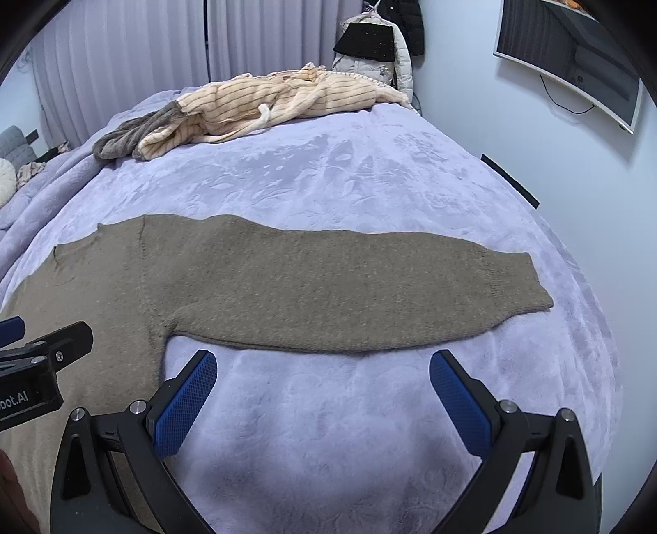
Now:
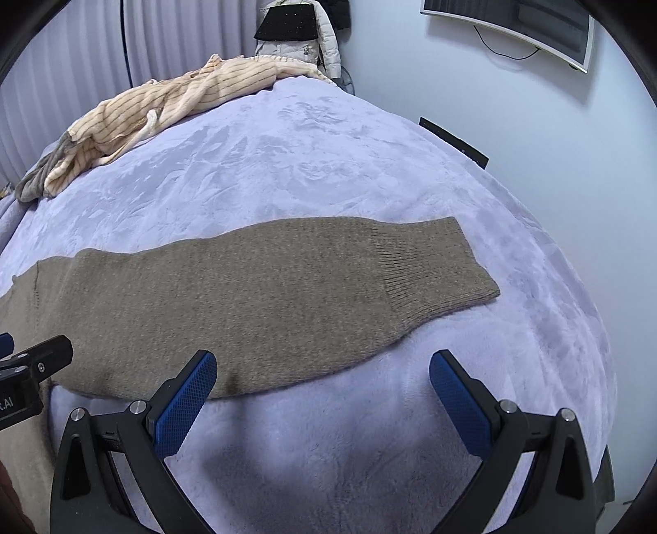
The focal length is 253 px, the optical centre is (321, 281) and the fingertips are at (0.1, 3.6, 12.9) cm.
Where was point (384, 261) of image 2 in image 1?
[490, 274]
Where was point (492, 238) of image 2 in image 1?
[549, 271]
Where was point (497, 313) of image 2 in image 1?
[550, 319]
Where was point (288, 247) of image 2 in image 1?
[434, 253]
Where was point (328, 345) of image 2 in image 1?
[465, 319]
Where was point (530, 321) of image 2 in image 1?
[568, 328]
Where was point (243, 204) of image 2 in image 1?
[388, 214]
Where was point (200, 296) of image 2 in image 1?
[369, 276]
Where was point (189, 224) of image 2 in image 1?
[342, 218]
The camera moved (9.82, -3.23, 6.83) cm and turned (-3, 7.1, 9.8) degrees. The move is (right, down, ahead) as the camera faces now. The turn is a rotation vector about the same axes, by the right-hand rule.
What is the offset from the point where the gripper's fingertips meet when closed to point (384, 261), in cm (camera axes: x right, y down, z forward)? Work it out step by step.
In image 1: (490, 274)
Lens distortion: too large to triangulate
Estimated depth ≈ 16.9 cm
Right of the camera = (x - centre x) × depth / focal length = (384 - 321) × 16.9 / 253 = 4.2 cm
Down from the camera = (y - centre y) × depth / focal length = (261 - 281) × 16.9 / 253 = -1.3 cm
From the fingertips = (right, down, depth) - fingertips = (4.2, -1.3, 16.9) - (0.1, 3.6, 12.9) = (4.1, -4.9, 4.0) cm
Would the fingertips close on that exact spot? no
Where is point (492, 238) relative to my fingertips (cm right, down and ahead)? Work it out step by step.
In image 1: (549, 271)
Lens distortion: too large to triangulate
Estimated depth ≈ 17.7 cm
Right of the camera ≈ 14.5 cm
Down from the camera ≈ -3.6 cm
From the fingertips = (right, down, depth) - fingertips = (14.5, -3.6, 17.7) - (0.1, 3.6, 12.9) = (14.4, -7.2, 4.8) cm
Would the fingertips close on that exact spot? no
